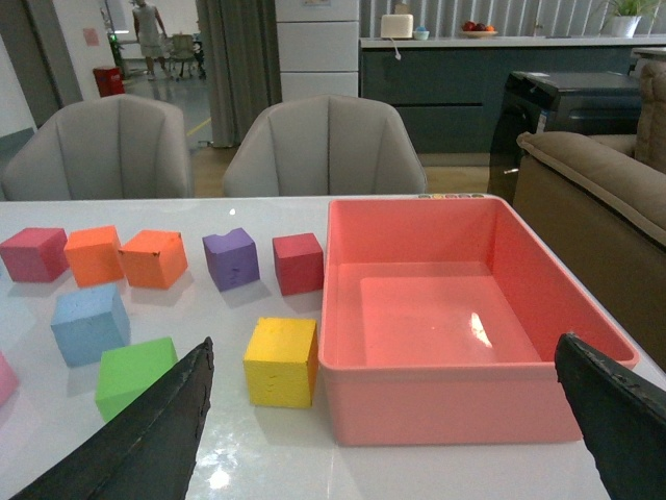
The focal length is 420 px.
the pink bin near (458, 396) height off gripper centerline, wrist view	0.192 meters down
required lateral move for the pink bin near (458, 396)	Right
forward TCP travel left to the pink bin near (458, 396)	0.153 meters
